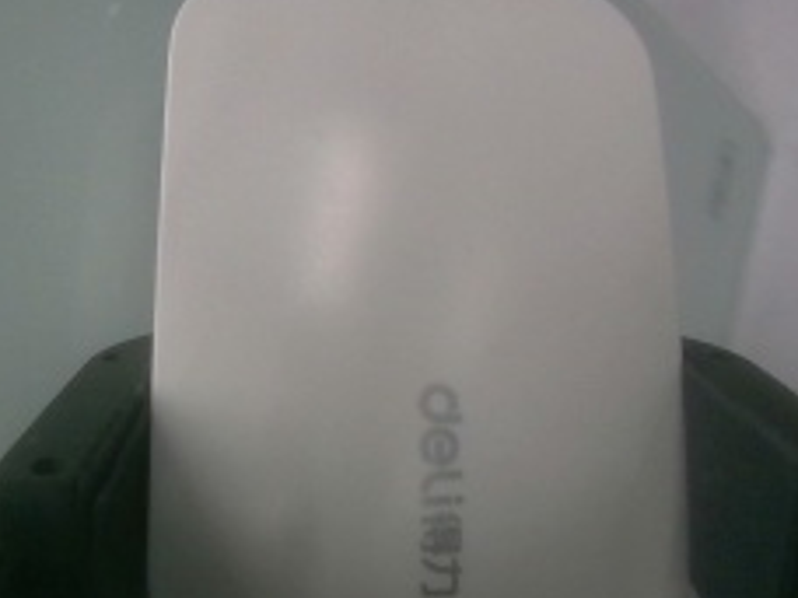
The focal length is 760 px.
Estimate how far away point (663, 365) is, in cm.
8.5
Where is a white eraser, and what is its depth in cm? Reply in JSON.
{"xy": [421, 522], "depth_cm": 7.6}
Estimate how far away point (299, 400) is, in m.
0.081
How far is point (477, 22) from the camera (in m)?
0.093
